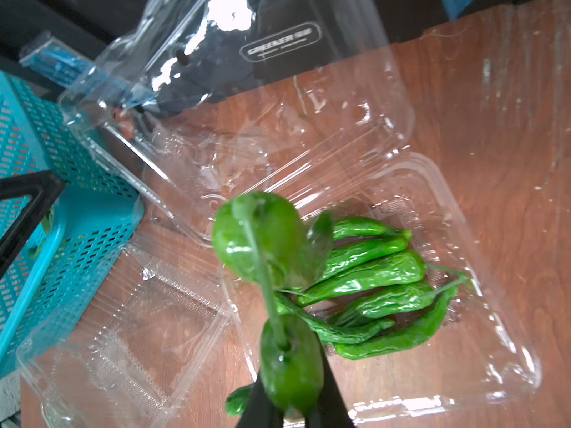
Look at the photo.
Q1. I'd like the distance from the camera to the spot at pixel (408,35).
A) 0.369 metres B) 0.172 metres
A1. B

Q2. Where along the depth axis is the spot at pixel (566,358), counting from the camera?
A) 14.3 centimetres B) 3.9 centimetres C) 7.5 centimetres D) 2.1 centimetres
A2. A

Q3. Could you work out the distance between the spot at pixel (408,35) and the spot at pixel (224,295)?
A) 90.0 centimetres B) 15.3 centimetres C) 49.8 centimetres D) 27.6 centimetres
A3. D

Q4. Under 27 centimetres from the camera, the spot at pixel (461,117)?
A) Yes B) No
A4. A

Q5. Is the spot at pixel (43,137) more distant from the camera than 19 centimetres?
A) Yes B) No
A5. A

